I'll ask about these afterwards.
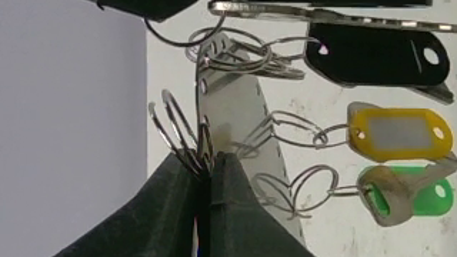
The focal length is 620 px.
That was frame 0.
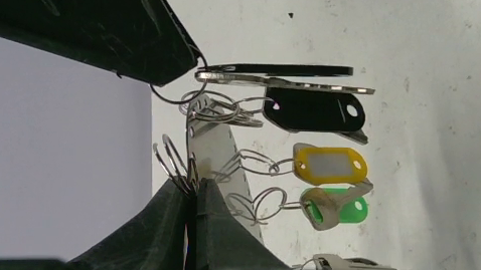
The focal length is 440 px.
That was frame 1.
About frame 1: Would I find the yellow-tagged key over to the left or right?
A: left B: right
B
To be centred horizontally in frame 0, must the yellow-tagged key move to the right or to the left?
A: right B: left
B
